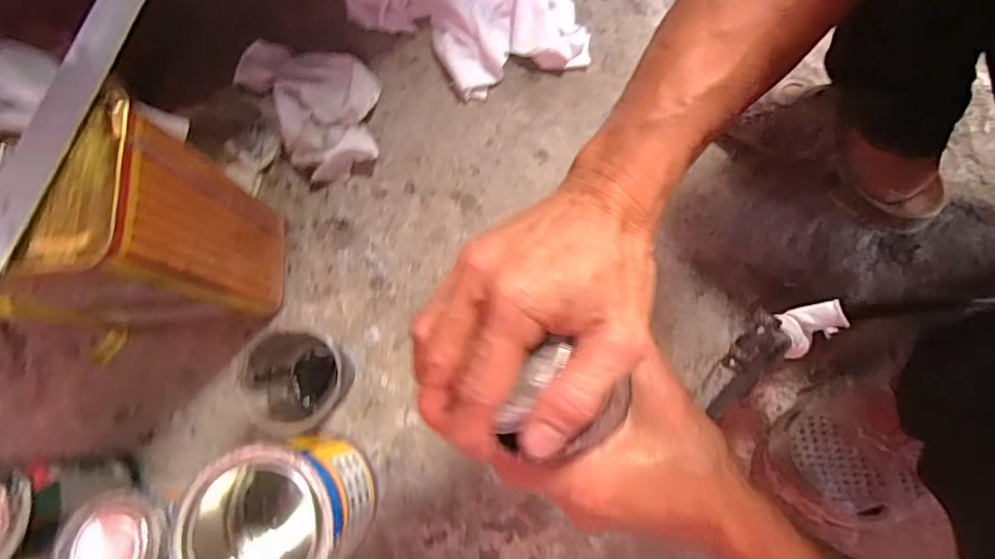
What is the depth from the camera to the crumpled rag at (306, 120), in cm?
59.7
